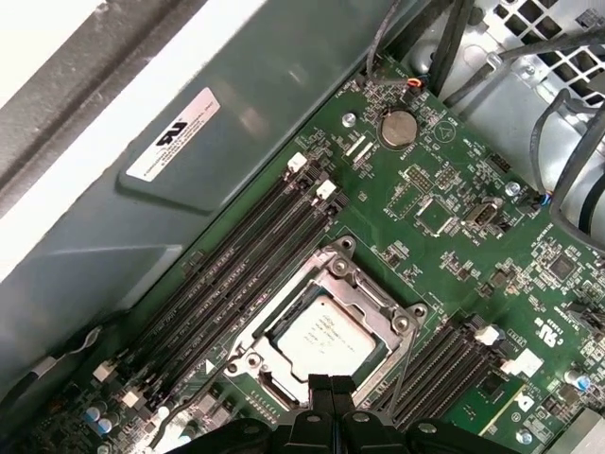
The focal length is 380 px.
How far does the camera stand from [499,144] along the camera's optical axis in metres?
0.225

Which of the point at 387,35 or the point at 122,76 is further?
the point at 387,35

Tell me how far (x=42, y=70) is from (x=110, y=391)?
0.200 meters

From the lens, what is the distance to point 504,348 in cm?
19.3

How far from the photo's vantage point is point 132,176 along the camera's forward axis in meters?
0.096

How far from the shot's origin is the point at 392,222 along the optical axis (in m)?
0.211

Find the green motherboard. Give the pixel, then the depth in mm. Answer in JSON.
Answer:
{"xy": [443, 246], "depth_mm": 211}

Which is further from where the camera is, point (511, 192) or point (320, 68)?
point (511, 192)

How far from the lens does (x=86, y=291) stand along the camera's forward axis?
139 millimetres

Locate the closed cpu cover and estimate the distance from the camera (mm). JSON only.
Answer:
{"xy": [371, 290], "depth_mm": 204}

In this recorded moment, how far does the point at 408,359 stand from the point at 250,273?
10.0 cm

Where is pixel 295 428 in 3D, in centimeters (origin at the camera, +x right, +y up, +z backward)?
(-0.2, -5.1, -9.6)

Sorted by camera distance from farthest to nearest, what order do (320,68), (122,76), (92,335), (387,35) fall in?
1. (387,35)
2. (92,335)
3. (320,68)
4. (122,76)

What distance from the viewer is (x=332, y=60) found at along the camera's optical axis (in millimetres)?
167

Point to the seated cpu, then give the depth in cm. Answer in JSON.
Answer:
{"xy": [322, 335], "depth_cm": 20.1}

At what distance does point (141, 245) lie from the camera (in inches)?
5.82

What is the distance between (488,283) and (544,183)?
0.073 meters

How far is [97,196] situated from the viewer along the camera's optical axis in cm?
8.9

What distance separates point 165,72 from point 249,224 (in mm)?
148

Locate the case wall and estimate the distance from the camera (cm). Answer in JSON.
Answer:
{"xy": [284, 86], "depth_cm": 14.1}

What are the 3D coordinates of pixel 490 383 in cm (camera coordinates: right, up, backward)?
(10.3, -8.3, -20.3)

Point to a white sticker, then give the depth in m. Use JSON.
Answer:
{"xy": [184, 136], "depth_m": 0.103}
